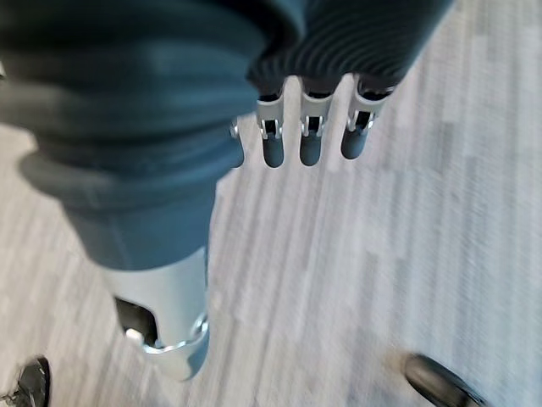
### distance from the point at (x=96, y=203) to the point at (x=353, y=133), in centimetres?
about 15.7 centimetres

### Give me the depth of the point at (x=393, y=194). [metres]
about 0.647 metres

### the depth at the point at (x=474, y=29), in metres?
about 0.650 metres

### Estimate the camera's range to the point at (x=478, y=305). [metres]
about 0.511 metres

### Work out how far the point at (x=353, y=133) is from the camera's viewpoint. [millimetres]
about 167 millimetres

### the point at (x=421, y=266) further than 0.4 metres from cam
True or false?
true

